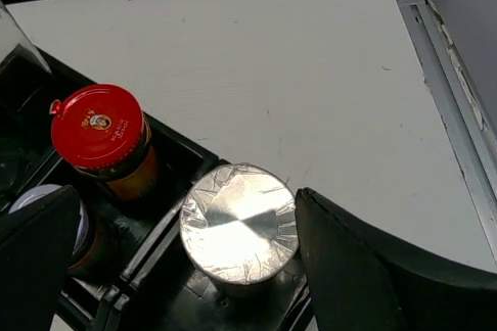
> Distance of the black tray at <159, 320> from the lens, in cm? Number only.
35.0
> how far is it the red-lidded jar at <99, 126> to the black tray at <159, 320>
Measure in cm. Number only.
18.3
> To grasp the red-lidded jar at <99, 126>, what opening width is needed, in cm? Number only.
6.0
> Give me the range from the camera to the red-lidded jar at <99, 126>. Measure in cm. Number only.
27.9
